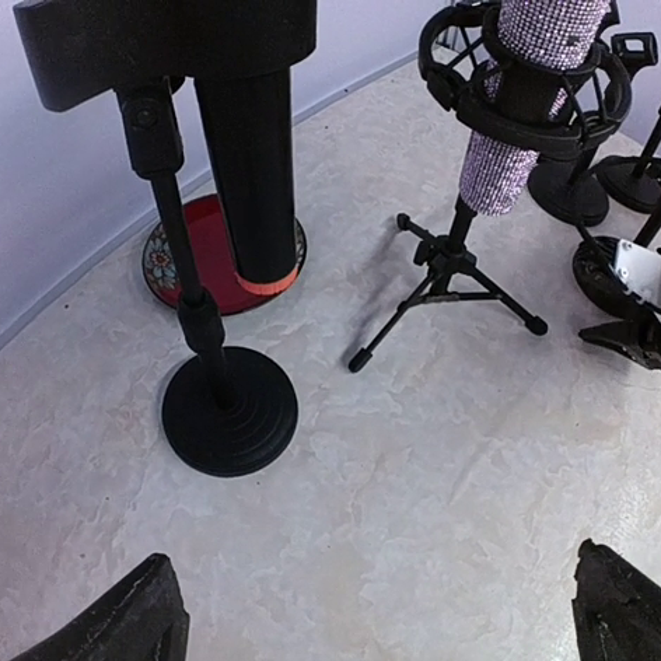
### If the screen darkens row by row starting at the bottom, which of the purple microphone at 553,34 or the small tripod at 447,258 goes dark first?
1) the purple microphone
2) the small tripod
2)

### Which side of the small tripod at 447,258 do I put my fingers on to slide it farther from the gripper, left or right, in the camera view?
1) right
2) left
2)

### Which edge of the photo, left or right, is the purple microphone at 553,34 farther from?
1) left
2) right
1)

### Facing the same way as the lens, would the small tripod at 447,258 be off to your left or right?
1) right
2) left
1)

